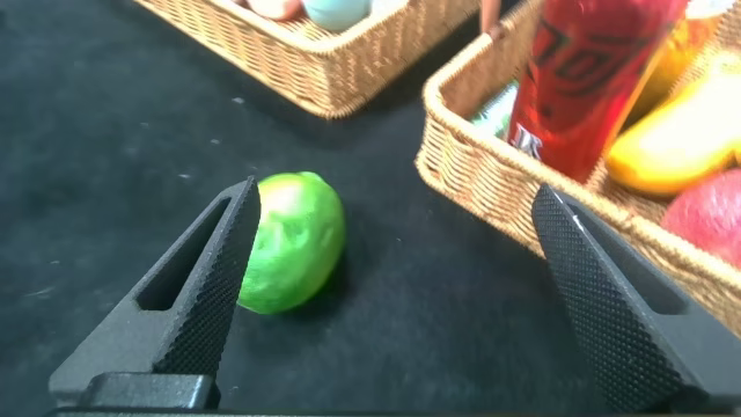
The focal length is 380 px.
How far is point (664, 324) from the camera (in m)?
0.075
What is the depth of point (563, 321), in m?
0.220
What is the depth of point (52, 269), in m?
0.250
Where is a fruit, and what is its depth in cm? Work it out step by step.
Location: (291, 243)
Edges: (283, 311), (309, 172)
Size in pixels = sqrt((309 - 283)**2 + (311 - 172)**2) = 141 px
Actual size ~ 7.9 cm
Distance = focal length * actual size / size in pixels = 380 * 7.9 / 141 = 21.3 cm
